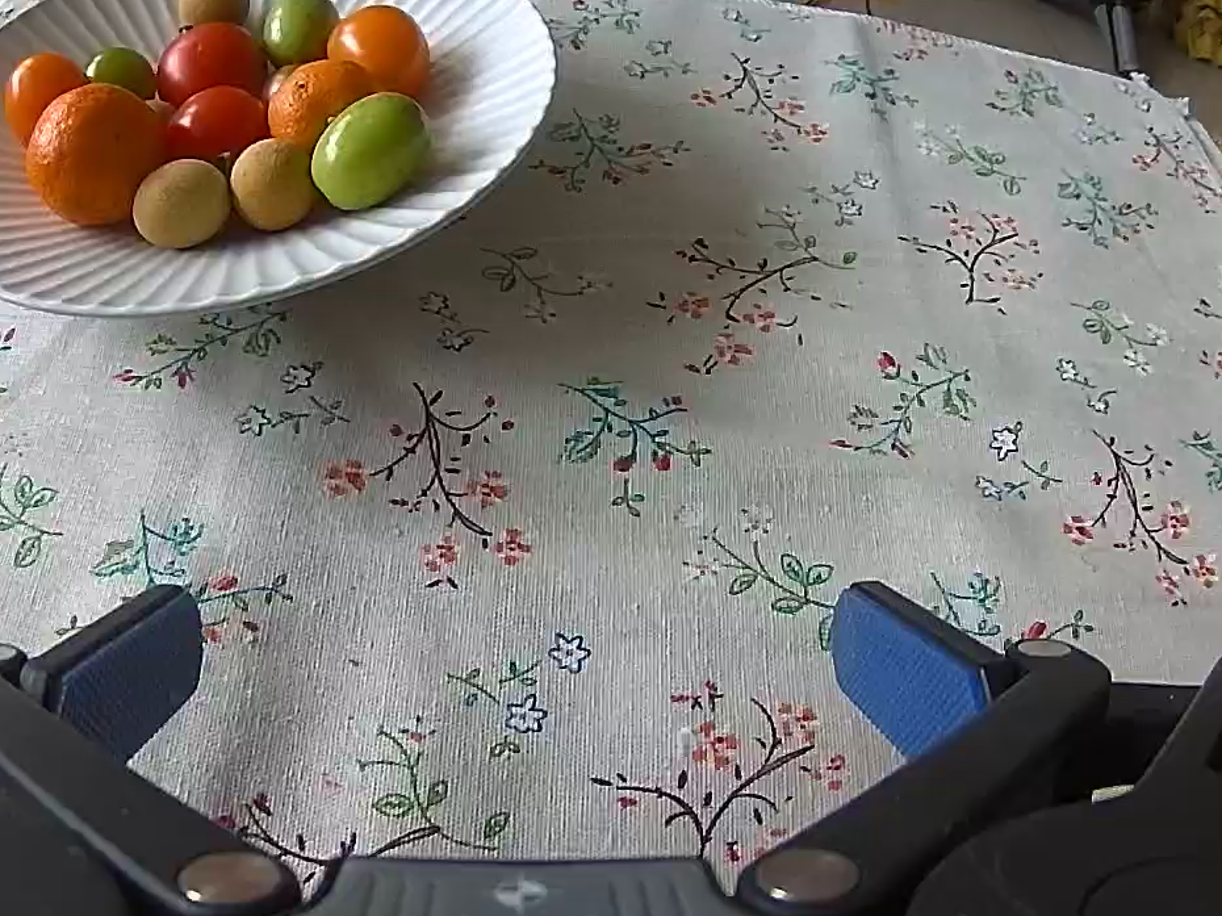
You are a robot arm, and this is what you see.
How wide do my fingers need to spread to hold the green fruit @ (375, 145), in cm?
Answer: 3.5cm
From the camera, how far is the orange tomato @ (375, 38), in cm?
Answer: 29.0cm
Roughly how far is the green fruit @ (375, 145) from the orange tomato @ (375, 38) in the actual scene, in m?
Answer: 0.061m
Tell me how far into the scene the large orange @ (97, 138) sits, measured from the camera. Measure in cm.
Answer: 24.7cm
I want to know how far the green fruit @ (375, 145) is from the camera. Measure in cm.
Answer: 24.8cm
